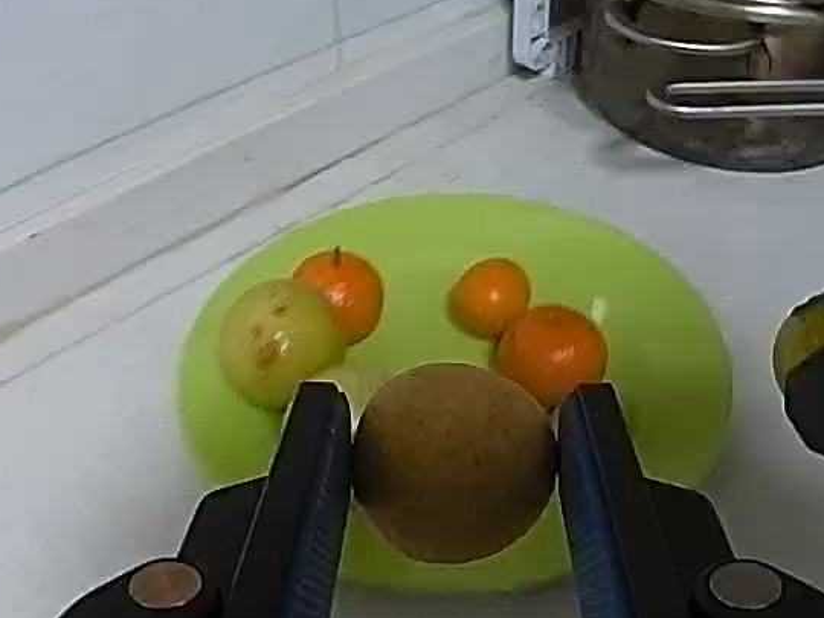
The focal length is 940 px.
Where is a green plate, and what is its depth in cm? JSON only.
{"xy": [672, 377], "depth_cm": 36.7}
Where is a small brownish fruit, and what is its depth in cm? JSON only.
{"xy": [450, 446], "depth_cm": 11.4}
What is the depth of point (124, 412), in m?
0.368
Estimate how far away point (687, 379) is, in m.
0.364
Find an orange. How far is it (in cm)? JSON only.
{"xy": [553, 350], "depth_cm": 35.3}
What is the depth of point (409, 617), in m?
0.292
